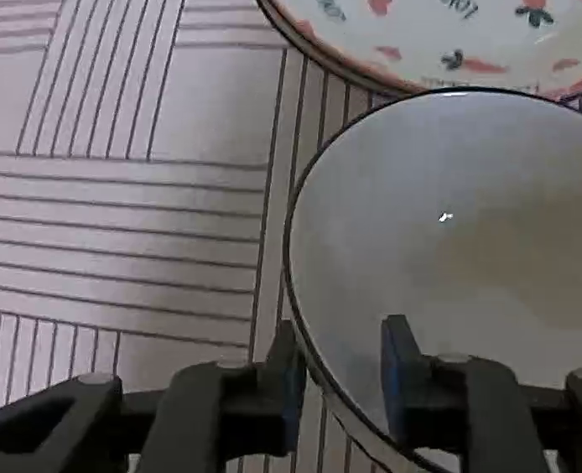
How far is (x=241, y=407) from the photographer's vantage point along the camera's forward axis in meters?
0.098

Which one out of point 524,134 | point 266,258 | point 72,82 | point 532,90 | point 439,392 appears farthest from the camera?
point 72,82

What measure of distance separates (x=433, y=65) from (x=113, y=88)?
149 millimetres

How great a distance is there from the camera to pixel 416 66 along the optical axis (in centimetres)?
23.9

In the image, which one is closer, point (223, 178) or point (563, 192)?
point (563, 192)

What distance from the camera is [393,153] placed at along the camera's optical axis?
160mm

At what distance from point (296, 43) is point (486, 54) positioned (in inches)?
3.14

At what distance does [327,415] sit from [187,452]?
0.516 ft

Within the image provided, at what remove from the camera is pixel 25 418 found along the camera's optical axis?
0.079 metres

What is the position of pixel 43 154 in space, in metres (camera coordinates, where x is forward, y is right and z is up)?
(0.278, -0.117, 0.037)

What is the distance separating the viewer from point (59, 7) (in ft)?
1.011

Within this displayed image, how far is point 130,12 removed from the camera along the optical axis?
0.985 ft

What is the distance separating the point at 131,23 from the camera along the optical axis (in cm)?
29.8

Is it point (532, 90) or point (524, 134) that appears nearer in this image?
point (524, 134)

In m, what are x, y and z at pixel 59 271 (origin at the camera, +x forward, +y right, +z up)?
(0.258, -0.099, -0.016)

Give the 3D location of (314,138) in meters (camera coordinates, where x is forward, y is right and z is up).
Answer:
(0.266, 0.010, 0.042)

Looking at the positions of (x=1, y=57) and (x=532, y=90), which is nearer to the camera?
(x=532, y=90)

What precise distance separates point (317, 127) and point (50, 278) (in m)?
0.133

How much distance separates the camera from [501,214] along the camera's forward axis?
17.3 centimetres

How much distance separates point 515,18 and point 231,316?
17.4cm

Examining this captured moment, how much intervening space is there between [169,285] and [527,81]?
16.5 cm

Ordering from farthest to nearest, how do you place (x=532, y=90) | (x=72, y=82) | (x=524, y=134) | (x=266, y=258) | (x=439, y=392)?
(x=72, y=82), (x=266, y=258), (x=532, y=90), (x=524, y=134), (x=439, y=392)

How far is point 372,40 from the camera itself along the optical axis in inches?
9.74
